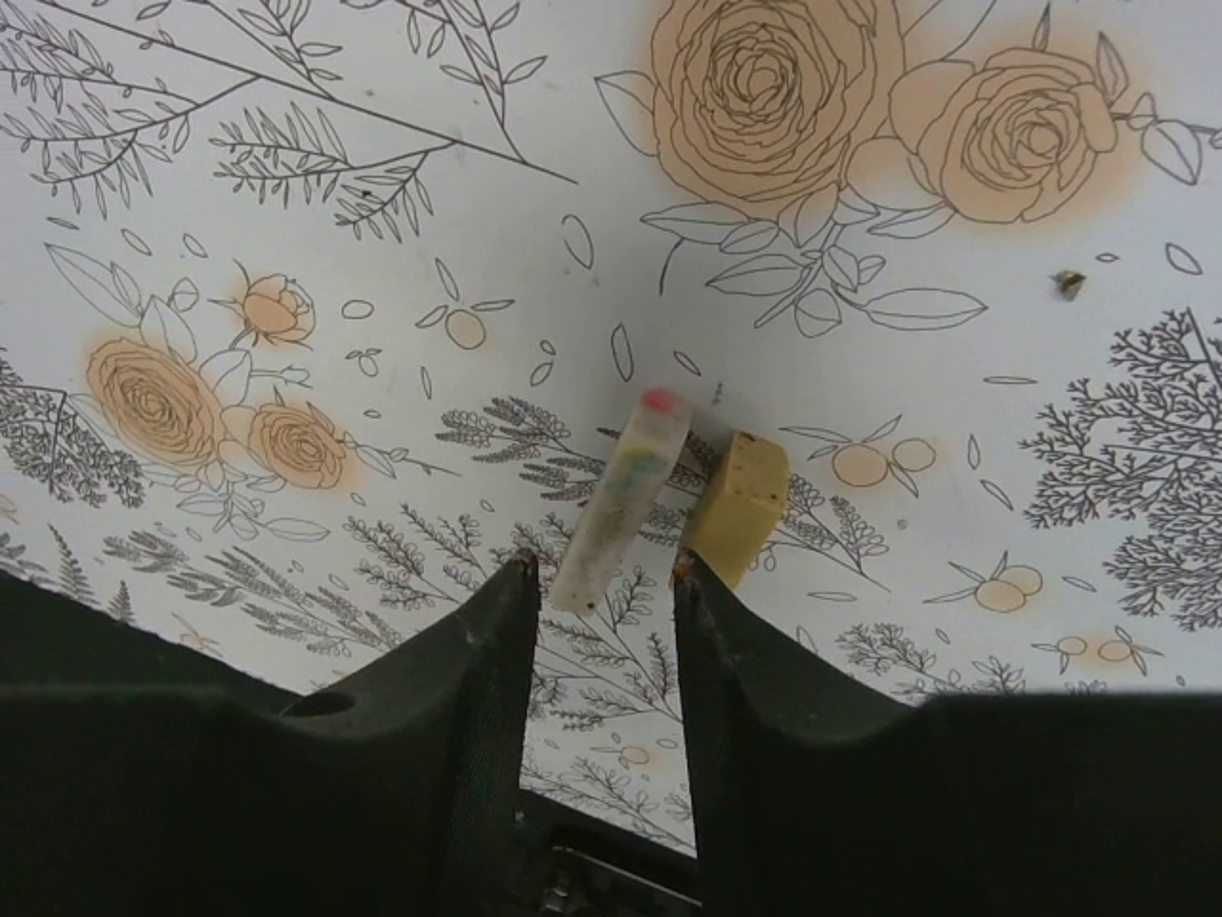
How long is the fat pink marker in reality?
I'd guess 5.5 cm.

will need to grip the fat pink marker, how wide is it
Best guess: 1.1 cm.

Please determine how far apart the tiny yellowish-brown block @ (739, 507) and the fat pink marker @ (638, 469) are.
Close to 2.1 cm.

